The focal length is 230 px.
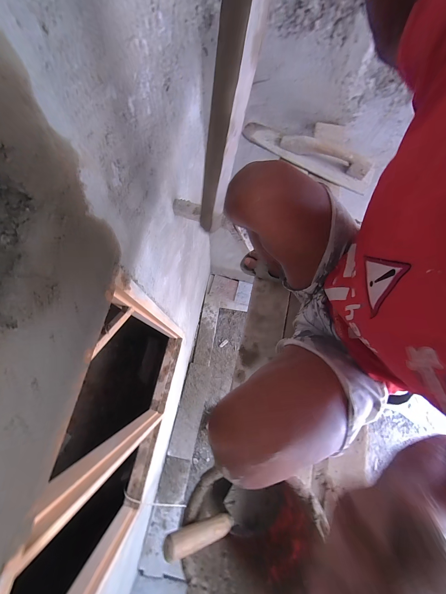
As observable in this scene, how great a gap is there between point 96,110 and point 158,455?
2553 mm

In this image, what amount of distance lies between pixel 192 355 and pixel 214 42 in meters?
2.34

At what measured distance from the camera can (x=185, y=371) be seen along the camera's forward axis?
244.5 centimetres

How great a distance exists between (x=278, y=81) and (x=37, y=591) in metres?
2.15

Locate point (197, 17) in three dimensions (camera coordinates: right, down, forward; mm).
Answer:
(-76, -830, 683)

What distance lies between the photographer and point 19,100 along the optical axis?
0.798ft

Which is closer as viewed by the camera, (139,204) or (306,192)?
(306,192)

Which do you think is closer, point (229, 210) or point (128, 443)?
point (229, 210)

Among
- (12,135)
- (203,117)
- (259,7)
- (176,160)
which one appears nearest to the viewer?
(12,135)

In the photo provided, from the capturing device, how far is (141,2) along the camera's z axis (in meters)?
0.44

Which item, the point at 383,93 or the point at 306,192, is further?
the point at 383,93

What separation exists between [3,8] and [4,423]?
46.2 cm

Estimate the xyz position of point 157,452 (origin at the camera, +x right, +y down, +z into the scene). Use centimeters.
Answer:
(-61.7, 146.6, 217.4)

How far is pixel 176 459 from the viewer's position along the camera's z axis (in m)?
2.32

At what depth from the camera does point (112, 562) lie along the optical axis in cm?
111.0

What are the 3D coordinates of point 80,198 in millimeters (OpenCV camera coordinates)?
(-226, -156, 365)

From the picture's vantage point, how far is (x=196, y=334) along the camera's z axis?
8.554 ft

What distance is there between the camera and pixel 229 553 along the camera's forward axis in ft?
1.52

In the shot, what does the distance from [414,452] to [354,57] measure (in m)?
1.06

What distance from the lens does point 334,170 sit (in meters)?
0.81

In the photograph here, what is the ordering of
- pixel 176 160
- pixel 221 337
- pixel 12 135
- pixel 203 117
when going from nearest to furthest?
pixel 12 135, pixel 176 160, pixel 203 117, pixel 221 337

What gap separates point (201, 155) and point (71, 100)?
840mm

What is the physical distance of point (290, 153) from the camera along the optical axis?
0.81 m
